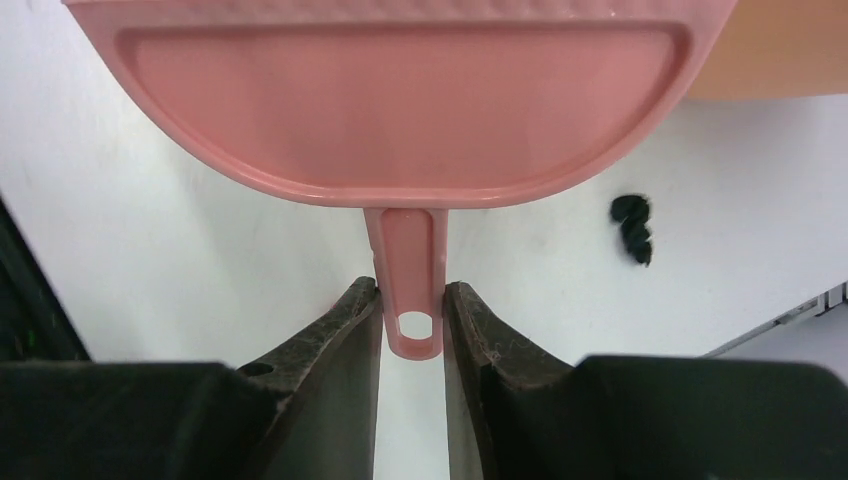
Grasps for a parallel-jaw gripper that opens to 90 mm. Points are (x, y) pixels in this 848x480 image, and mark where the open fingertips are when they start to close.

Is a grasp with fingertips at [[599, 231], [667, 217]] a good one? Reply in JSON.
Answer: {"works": true}

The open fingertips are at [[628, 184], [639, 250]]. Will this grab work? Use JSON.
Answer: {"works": false, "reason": "finger_hits_object"}

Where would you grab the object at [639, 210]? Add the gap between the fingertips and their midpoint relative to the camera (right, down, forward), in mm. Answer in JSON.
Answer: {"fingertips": [[613, 241], [657, 226]], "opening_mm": 47, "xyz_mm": [185, -5, 370]}

